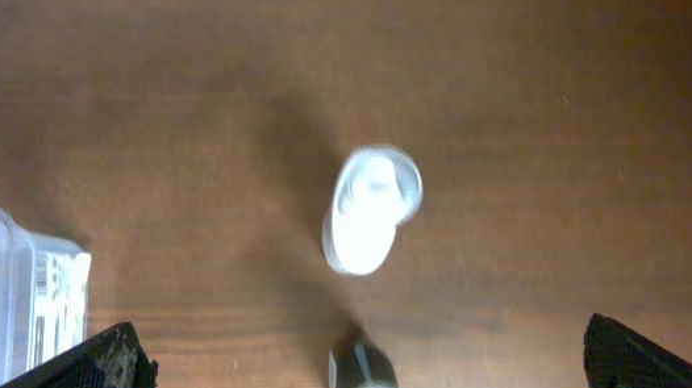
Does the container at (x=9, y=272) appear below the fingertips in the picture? No.
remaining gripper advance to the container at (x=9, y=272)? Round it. The container at (x=9, y=272) is 3 in ahead.
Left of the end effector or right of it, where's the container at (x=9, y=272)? Easy: left.
